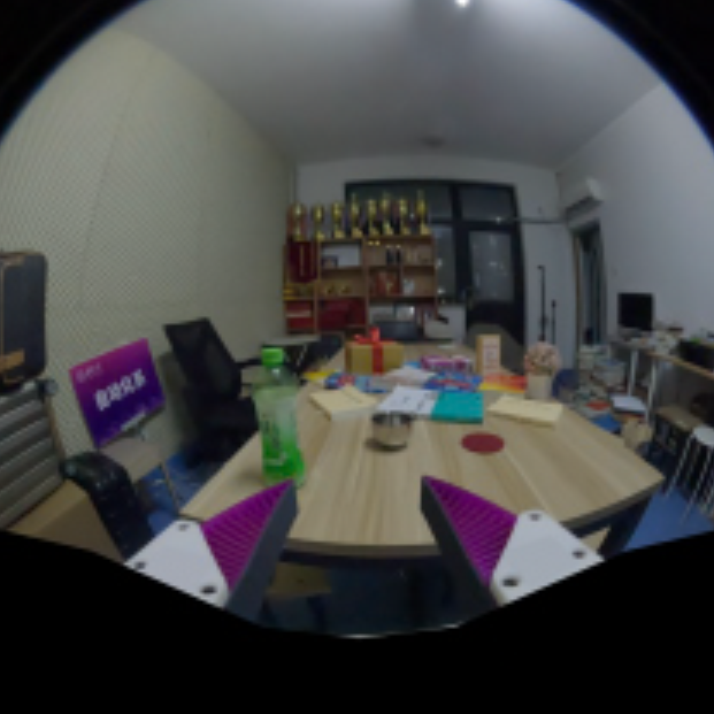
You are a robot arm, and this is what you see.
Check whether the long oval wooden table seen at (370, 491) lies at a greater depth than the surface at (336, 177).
no
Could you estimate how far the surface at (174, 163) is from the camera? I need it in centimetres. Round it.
133 centimetres
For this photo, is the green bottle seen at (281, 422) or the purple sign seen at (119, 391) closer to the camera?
the green bottle
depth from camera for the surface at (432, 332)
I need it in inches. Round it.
119 inches
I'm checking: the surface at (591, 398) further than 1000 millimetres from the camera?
yes
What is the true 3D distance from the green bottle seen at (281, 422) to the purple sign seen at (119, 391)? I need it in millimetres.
1261 millimetres
